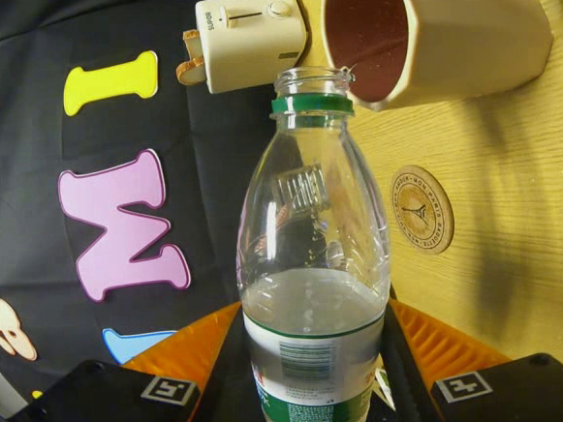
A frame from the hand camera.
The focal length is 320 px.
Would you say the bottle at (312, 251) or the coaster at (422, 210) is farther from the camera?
the coaster
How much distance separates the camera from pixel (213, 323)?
about 129 millimeters
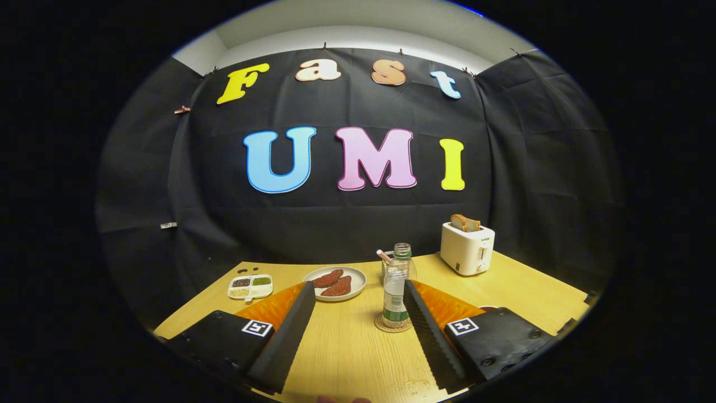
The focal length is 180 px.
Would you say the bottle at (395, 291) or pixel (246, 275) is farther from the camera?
pixel (246, 275)
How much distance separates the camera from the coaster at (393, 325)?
about 302 millimeters
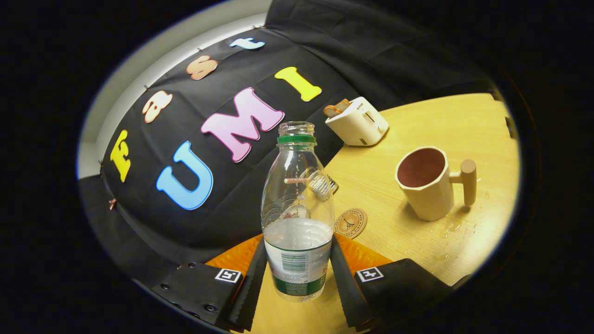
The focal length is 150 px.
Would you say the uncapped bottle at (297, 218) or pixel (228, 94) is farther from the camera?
pixel (228, 94)
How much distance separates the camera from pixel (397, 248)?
about 184 millimeters
